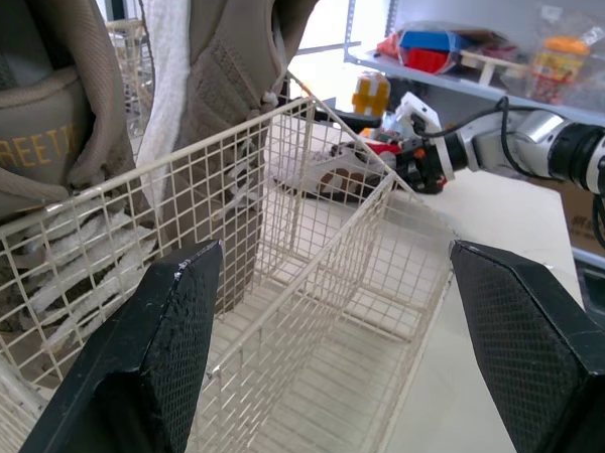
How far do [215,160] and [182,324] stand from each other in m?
0.185

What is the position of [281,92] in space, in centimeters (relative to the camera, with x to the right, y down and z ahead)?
(-1.4, -9.5, 27.7)

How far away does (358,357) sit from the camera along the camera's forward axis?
33.4 centimetres

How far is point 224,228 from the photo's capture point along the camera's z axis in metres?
0.284

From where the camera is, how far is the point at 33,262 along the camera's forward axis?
0.153 m

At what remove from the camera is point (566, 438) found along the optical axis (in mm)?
61

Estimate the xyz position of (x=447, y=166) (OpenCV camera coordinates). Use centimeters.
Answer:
(17.2, -7.2, 47.1)

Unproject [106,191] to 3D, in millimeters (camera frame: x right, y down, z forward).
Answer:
(-81, -15, 163)

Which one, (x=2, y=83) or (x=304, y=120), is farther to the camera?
(x=304, y=120)

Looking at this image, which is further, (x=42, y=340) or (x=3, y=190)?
(x=42, y=340)

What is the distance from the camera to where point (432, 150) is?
471mm

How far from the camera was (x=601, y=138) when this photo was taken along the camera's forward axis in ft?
1.215

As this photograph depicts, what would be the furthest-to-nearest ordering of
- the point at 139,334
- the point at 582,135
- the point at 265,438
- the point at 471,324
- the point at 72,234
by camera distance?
the point at 582,135 → the point at 265,438 → the point at 72,234 → the point at 471,324 → the point at 139,334

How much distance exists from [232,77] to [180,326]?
7.22 inches

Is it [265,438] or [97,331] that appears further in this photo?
[265,438]

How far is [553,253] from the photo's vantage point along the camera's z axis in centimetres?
50.0

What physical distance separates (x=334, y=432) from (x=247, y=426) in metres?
0.063

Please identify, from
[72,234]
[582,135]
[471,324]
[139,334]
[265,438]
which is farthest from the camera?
[582,135]

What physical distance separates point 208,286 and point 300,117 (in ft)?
0.769

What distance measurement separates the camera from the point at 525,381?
68 mm

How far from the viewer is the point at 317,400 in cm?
29.7

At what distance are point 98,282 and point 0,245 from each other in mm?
58
